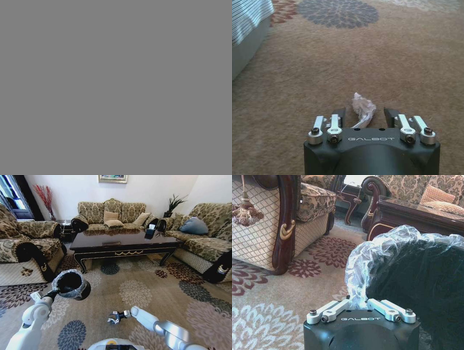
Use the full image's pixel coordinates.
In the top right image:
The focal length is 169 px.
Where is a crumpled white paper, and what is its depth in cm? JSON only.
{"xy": [363, 107], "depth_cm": 22.9}
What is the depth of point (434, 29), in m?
0.49
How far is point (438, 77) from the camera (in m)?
0.32
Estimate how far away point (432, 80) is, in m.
0.31
